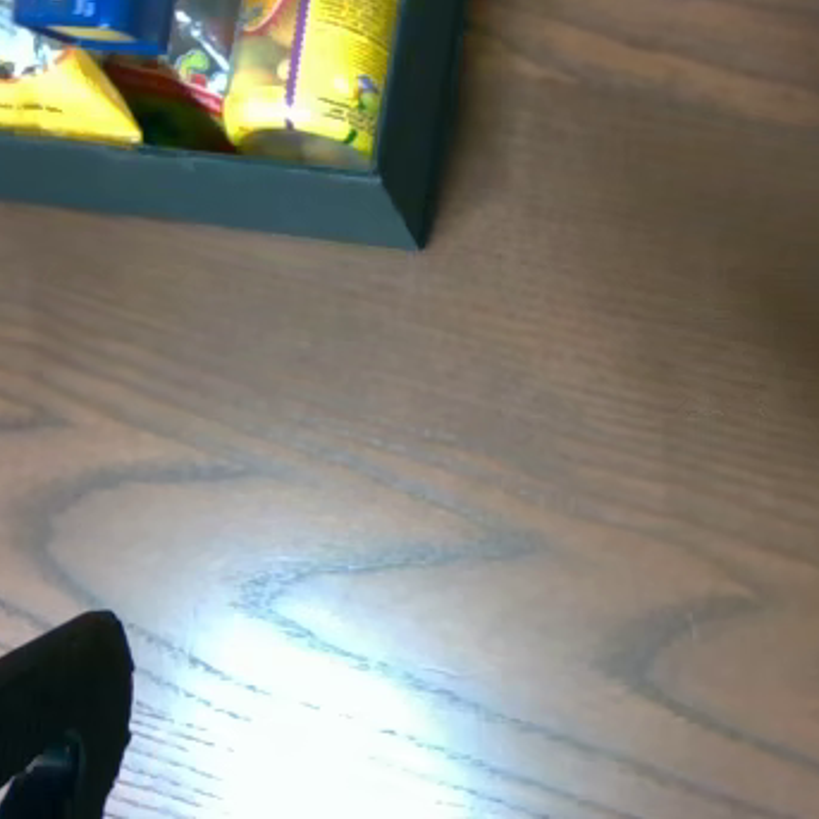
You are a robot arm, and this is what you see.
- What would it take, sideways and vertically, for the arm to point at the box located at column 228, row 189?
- left: 89mm / up: 24mm
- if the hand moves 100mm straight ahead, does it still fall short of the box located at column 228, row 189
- yep
